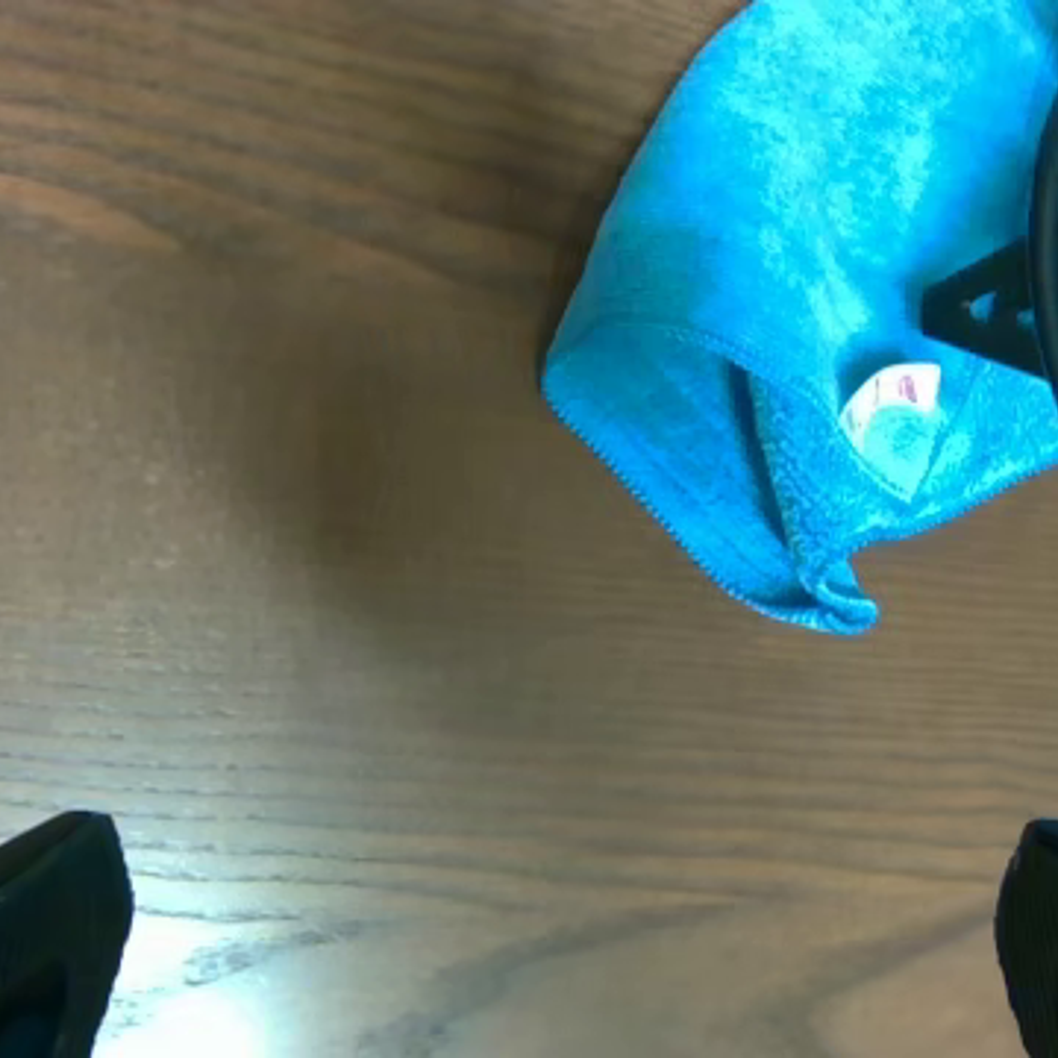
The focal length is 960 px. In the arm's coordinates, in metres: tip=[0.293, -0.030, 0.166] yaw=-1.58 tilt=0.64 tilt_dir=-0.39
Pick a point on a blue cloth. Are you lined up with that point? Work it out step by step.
Blue cloth: pixel (824, 186)
Spot straight below the gripper: (379, 734)
Error right in the picture: about 0.128 m
Error up in the picture: about 0.167 m
Picture right, in the arm's axes = (cos(yaw), sin(yaw)) = (cos(-1.58), sin(-1.58)) = (-0.009, -1.000)
Picture up, in the arm's axes = (-sin(yaw), cos(yaw)) = (1.000, -0.009)
Move = error right * picture right + error up * picture up = 0.128 * (-0.009, -1.000) + 0.167 * (1.000, -0.009) = (0.166, -0.130) m
Goal = tip + move = (0.293, -0.030) + (0.166, -0.130) = (0.459, -0.160) m
Length of the move = sqrt(0.166^2 + (-0.130)^2) = 0.211 m
Lined up (within 0.02 m)? 0.211 >= 0.02, so no
